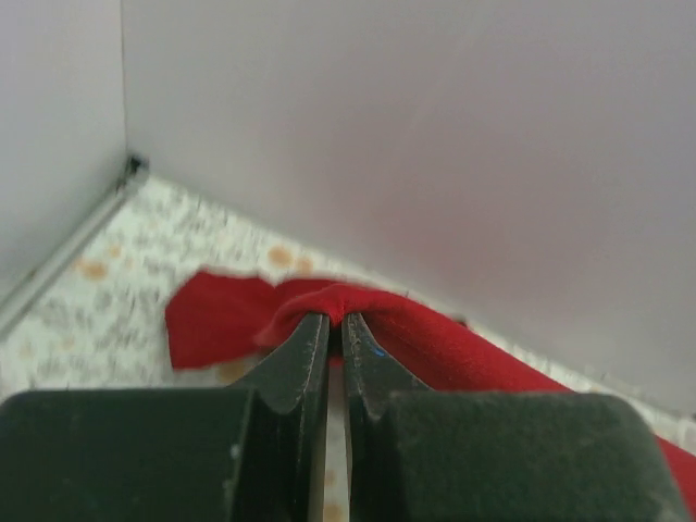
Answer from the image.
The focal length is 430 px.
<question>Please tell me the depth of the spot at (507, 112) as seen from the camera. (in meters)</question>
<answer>0.497</answer>
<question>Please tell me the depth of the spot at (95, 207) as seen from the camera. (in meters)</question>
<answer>0.629</answer>
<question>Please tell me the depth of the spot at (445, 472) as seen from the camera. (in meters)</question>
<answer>0.033</answer>
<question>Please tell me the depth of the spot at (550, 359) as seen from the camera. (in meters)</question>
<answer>0.782</answer>
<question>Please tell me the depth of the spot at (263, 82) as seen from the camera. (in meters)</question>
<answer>0.538</answer>
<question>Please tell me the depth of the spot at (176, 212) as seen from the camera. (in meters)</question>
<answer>0.650</answer>
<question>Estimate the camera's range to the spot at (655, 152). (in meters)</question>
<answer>0.491</answer>
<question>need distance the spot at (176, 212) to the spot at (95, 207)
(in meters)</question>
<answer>0.117</answer>
